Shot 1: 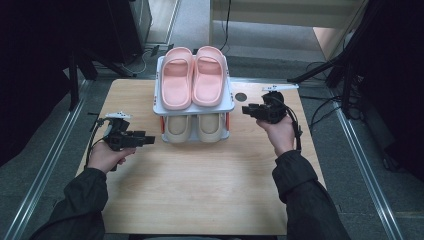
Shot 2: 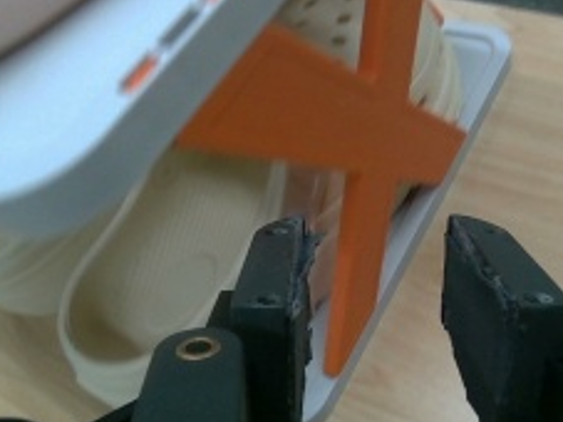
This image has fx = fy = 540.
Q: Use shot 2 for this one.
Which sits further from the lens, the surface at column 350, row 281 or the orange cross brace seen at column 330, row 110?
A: The surface at column 350, row 281 is the farther one.
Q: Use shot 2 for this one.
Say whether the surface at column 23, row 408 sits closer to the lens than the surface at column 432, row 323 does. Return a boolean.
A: False
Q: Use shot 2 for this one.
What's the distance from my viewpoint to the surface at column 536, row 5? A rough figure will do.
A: Depth: 1240 millimetres.
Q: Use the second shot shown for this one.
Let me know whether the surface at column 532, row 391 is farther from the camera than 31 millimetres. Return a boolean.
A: True
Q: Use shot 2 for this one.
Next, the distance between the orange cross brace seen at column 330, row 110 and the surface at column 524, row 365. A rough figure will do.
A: roughly 101 millimetres
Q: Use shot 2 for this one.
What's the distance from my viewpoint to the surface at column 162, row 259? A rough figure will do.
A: 248 millimetres or so.
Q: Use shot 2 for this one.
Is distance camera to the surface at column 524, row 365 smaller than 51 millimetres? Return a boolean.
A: False
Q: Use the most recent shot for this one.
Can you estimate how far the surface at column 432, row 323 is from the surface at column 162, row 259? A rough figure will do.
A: ~125 millimetres
